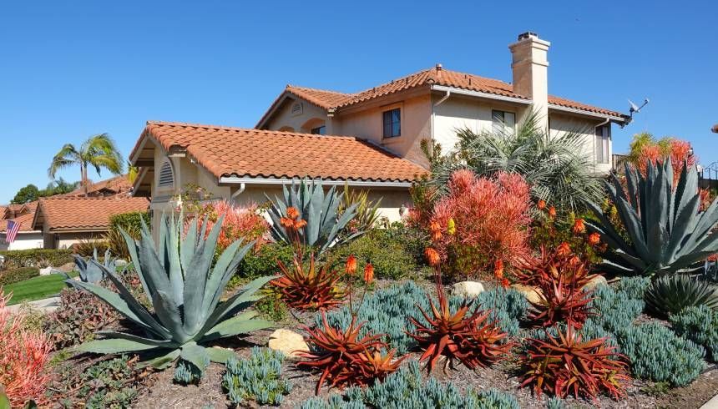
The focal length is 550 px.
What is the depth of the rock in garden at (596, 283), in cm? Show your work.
Opposite edges: (583, 286), (604, 277)
Physical span ≈ 35.4 cm
Span in the image = √((604 - 583)² + (286 - 277)²) = 23 px
Distance from the camera = focal length × physical span / span in the image = 550 × 35.4 / 23 = 846.5 cm
